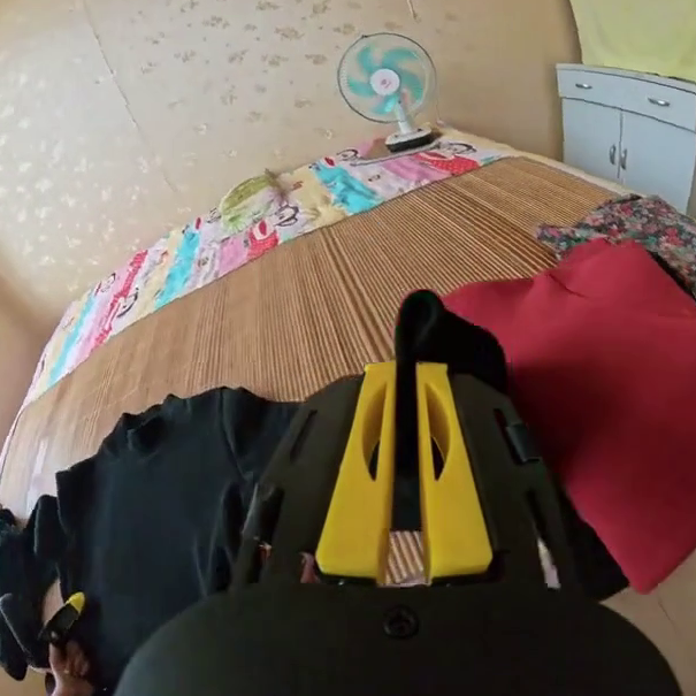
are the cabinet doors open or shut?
the cabinet doors are shut.
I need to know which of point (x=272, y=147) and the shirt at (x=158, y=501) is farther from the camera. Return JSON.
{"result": "point (x=272, y=147)"}
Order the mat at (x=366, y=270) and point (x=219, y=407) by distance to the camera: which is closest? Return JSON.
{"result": "point (x=219, y=407)"}
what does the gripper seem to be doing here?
it looks like it's handling or folding clothes on a bed.
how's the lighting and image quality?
decent indoor light, a bit soft, with wide-angle distortion
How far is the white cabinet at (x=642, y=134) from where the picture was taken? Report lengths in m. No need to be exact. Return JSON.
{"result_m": 1.03}
